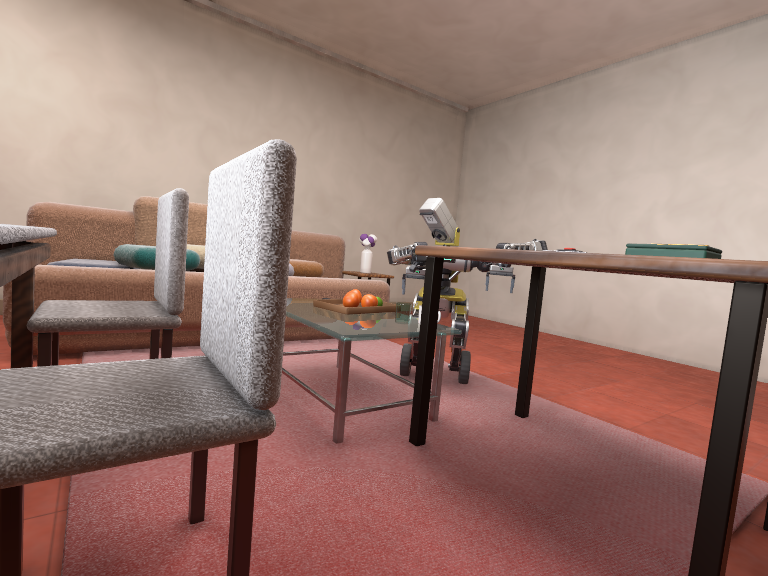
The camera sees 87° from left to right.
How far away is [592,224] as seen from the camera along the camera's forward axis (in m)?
4.444

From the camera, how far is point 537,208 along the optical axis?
16.411 feet

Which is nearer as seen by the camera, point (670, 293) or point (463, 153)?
point (670, 293)

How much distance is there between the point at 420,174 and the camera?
563.4 cm

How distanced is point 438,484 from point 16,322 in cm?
164.7

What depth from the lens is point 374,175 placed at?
5202mm

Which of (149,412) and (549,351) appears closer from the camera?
(149,412)

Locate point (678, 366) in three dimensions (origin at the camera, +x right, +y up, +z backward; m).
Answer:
(2.626, -0.700, -3.606)

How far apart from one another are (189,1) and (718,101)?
192.38 inches

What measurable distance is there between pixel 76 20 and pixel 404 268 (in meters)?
4.144

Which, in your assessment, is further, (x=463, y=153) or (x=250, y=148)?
(x=463, y=153)

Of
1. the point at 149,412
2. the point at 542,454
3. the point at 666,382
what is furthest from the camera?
the point at 666,382

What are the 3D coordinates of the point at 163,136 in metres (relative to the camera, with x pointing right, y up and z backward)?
(-2.077, 1.427, -3.808)

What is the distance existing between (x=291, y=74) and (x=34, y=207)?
2.803 m

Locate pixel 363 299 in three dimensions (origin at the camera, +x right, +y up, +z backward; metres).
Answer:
(-0.106, -0.060, -2.099)

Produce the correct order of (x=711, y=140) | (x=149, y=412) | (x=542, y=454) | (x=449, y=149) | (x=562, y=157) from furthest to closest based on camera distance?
(x=449, y=149), (x=562, y=157), (x=711, y=140), (x=542, y=454), (x=149, y=412)

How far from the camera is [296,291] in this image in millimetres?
3038

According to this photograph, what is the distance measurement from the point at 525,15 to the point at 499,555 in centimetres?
417.9

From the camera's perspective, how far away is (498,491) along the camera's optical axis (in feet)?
4.320

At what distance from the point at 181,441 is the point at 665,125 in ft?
15.765

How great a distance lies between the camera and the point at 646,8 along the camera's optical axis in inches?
133.40

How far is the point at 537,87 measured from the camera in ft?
16.529

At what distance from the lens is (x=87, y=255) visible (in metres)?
2.959
